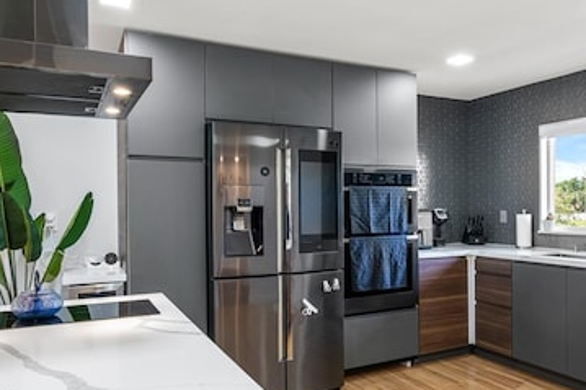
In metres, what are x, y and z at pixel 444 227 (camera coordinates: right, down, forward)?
(1.51, 0.33, 4.79)

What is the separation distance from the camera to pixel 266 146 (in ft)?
10.2

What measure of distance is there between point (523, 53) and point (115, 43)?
273 cm

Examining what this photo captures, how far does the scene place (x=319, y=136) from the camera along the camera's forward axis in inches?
129

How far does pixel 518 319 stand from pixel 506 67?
1.92 metres

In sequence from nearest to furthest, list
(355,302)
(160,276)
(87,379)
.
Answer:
1. (87,379)
2. (160,276)
3. (355,302)

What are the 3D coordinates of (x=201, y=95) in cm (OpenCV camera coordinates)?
(-56, -62, 310)

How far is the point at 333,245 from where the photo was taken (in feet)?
11.0

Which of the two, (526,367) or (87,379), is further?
(526,367)

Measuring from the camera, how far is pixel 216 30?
2946 millimetres

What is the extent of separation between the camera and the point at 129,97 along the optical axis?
68.2 inches

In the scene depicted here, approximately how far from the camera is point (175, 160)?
299cm

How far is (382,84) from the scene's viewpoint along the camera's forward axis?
378 cm

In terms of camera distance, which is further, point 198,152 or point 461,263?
point 461,263

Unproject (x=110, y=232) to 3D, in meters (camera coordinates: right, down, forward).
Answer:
(-1.35, 0.28, 3.68)

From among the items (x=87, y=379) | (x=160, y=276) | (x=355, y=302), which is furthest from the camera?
(x=355, y=302)

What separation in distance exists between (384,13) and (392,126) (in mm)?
1199

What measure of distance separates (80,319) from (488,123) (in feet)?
13.5

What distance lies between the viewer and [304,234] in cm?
326

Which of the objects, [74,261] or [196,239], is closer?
[196,239]

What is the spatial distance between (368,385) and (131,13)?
279cm

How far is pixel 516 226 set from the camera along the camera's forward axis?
4311mm

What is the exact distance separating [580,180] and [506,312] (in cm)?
126
